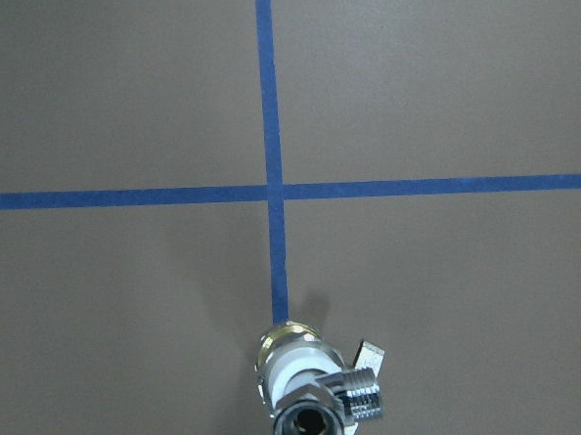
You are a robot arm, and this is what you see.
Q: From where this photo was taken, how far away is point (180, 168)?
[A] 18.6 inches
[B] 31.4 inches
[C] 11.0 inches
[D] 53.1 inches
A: C
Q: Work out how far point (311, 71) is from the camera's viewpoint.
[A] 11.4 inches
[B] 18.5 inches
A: A
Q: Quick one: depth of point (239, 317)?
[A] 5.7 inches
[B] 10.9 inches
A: B
